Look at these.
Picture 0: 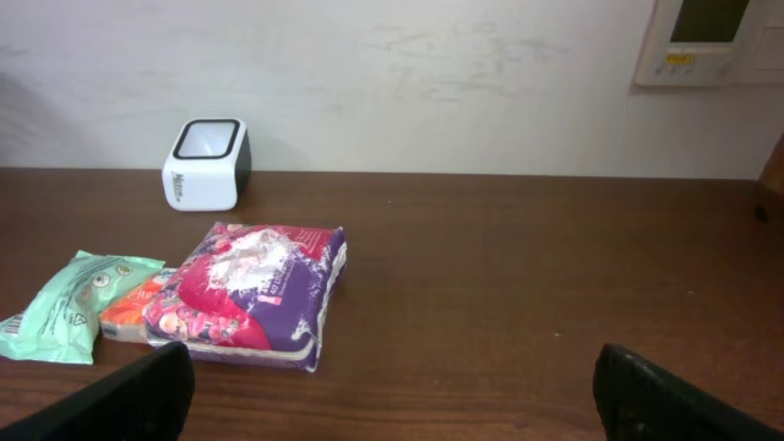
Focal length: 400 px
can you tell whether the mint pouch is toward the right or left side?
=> Left
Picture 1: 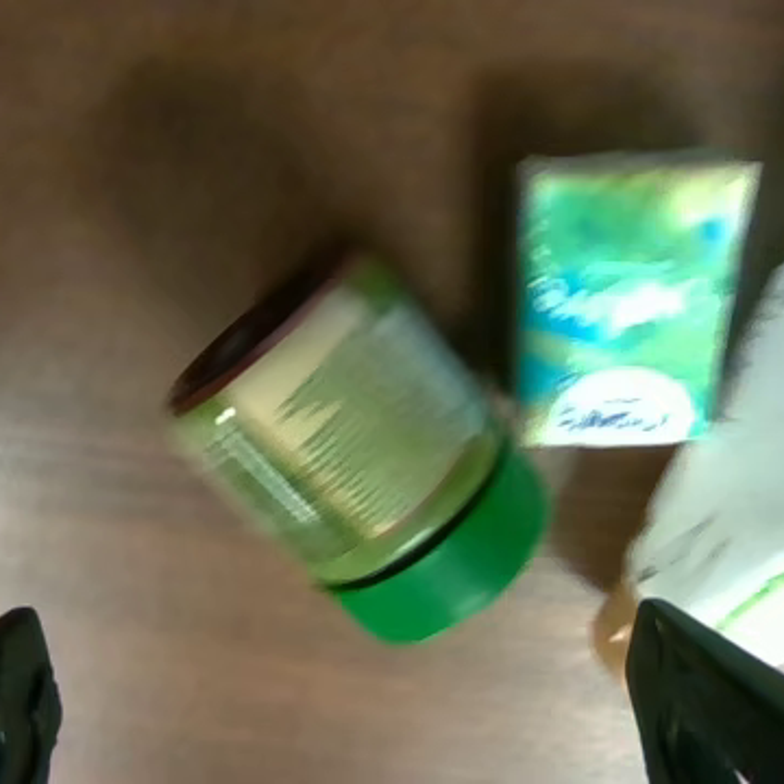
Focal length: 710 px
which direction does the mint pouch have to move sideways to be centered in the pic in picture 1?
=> Left
